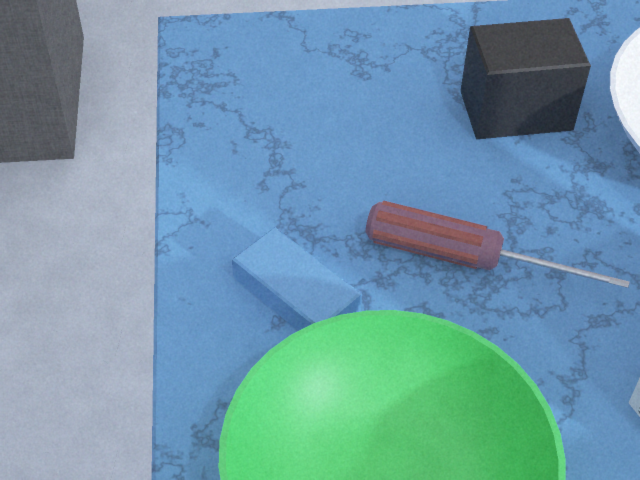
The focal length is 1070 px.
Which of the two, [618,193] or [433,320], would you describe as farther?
[618,193]

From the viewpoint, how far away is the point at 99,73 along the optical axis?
81.45 inches

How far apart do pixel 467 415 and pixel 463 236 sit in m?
0.101

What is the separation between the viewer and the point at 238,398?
46.4cm

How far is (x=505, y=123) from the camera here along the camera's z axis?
2.024 ft

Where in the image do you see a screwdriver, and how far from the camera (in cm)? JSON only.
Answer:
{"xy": [451, 240], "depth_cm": 55.2}

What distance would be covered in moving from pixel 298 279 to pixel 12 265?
4.353 ft

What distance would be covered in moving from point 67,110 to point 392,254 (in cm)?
141.3

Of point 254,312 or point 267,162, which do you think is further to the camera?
point 267,162

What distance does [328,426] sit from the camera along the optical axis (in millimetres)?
497

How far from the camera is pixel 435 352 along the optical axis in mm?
497

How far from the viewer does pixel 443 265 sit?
0.566 meters

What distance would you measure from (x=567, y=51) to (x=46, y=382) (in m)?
1.209

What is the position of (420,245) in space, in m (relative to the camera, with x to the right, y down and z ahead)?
(0.052, 0.003, 0.556)

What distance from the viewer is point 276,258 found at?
54.5 centimetres

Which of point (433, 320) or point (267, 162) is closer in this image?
point (433, 320)

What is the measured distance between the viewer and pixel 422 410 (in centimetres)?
50.1

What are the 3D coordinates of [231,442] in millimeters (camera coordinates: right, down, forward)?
(-38, 86, 455)
